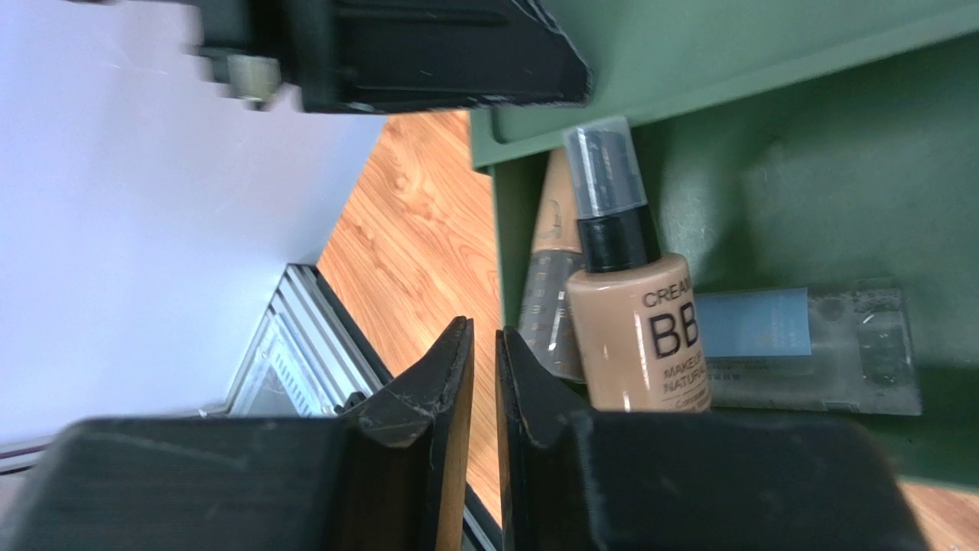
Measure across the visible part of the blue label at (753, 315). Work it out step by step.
True size ≈ 2.1 cm
Endpoints: (752, 292), (756, 356)
Size in pixels = √((756 − 752)² + (356 − 292)²) = 64 px
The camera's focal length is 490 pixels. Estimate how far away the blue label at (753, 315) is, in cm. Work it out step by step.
Distance from the camera = focal length × true size / size in pixels = 490 × 2.1 / 64 = 16.1 cm
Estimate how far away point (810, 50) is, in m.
0.124
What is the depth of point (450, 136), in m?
0.490
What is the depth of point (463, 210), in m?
0.477
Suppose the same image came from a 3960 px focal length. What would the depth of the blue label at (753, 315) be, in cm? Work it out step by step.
Distance from the camera = focal length × true size / size in pixels = 3960 × 2.1 / 64 = 129.9 cm
